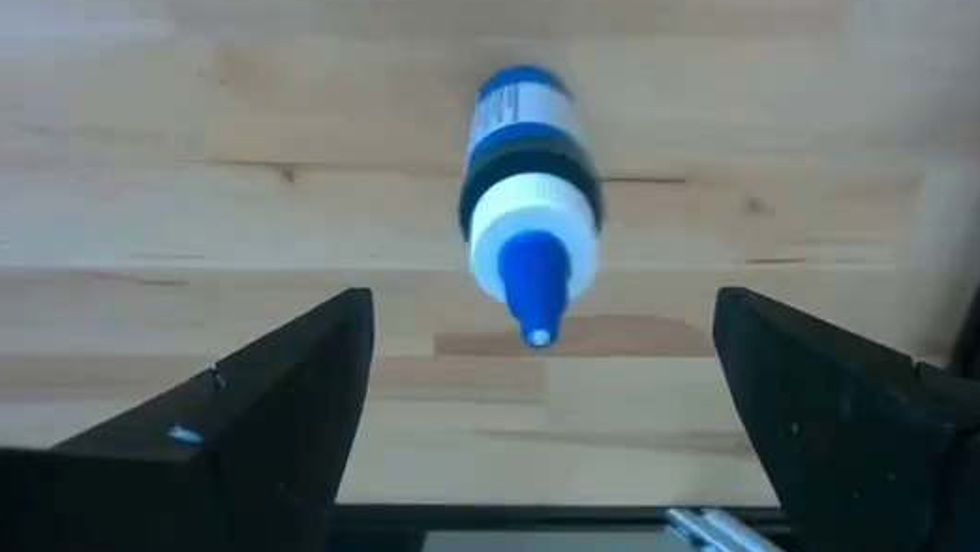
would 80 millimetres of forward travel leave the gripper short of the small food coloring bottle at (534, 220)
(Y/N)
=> N
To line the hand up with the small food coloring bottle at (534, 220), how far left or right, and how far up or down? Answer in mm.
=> left 4; up 7
